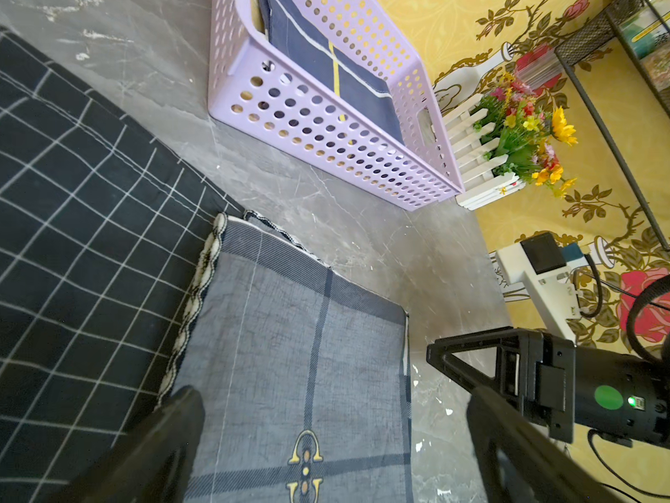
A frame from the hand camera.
Which of these is closer to the viewer: pixel (300, 455) or pixel (13, 86)?
[1] pixel (300, 455)
[2] pixel (13, 86)
2

What's the depth of pixel (376, 406) in this frame?
[1] 25 cm
[2] 46 cm
[3] 85 cm
[4] 156 cm
1

What's the length of the vector from pixel (6, 272) to pixel (300, 455)?
[1] 48 cm
[2] 29 cm
[3] 18 cm
[4] 11 cm
3

